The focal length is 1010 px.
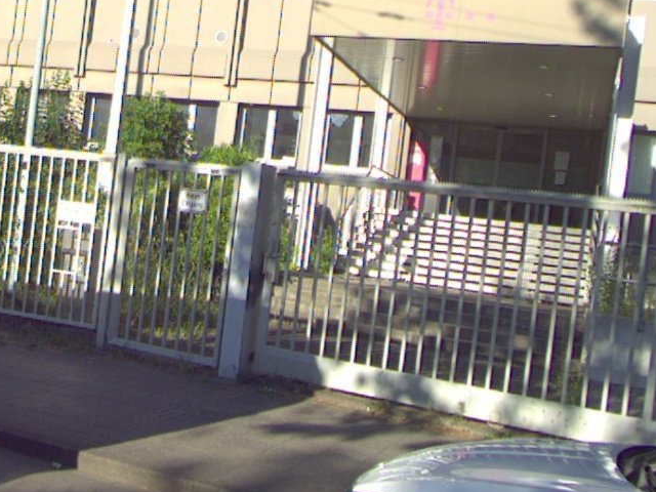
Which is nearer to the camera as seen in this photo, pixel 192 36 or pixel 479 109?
pixel 479 109

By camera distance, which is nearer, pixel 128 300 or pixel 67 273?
pixel 67 273

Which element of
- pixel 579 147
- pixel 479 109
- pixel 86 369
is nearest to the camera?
pixel 86 369

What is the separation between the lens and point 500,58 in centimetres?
1793

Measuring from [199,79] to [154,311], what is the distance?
16725mm

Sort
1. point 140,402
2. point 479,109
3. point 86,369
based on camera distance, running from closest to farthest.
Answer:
point 140,402
point 86,369
point 479,109

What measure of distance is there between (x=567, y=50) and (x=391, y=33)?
8.68ft

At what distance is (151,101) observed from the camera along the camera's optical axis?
2526cm

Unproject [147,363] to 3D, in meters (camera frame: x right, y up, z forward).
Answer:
(-1.80, -1.14, 10.01)

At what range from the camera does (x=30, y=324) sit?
10.9 m

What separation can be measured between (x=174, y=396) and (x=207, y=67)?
2044cm

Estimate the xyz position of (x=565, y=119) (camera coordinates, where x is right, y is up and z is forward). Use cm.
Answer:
(512, 275, 2458)

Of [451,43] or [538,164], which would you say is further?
[538,164]

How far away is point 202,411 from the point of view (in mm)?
8181

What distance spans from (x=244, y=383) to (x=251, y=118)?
67.9 ft

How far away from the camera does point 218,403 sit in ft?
28.3

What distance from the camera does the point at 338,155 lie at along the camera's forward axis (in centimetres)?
3183

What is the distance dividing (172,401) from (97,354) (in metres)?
2.03

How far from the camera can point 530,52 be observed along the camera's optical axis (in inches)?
683

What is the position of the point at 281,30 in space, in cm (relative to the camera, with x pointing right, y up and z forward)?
(-131, 565, 2783)

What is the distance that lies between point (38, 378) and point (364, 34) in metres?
10.1

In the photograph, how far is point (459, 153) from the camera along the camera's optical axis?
27.2 metres

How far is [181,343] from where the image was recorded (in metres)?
10.3
